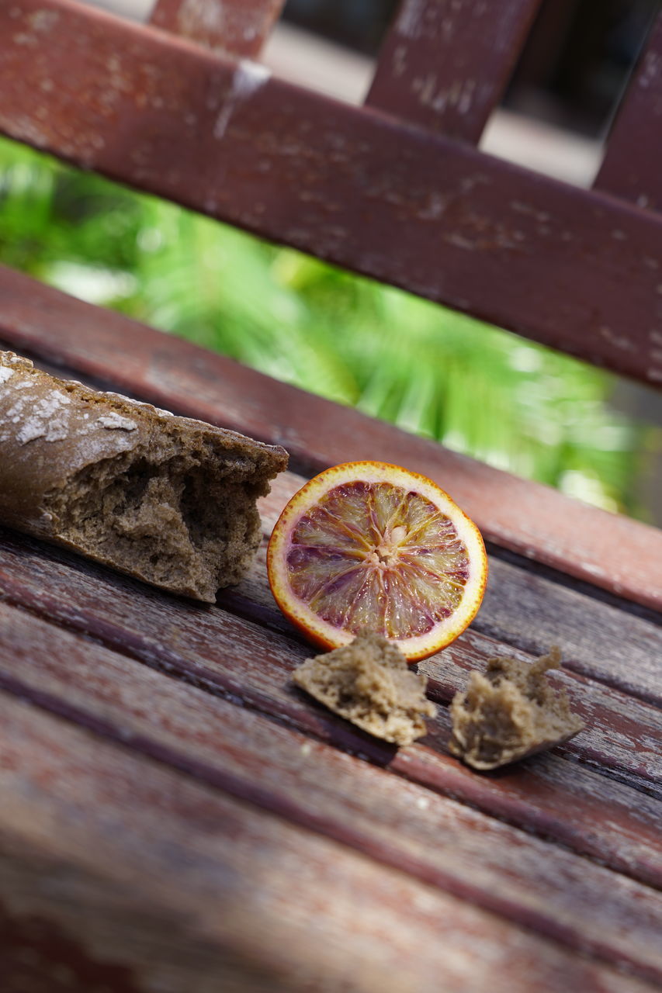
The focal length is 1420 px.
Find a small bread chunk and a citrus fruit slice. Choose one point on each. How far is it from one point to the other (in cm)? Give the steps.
Small bread chunk: at (370, 688), depth ~ 40.4 cm
Citrus fruit slice: at (376, 559), depth ~ 46.4 cm
Offset in the image plane ~ 3.4 cm
Depth offset = 46.4 - 40.4 = 6.0 cm
Distance = sqrt(offset in the image plane**2 + depth offset**2) = sqrt(3.4**2 + 6.0**2) = 6.9 cm
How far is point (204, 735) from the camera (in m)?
0.380
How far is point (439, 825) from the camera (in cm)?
37.8
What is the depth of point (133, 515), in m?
0.449
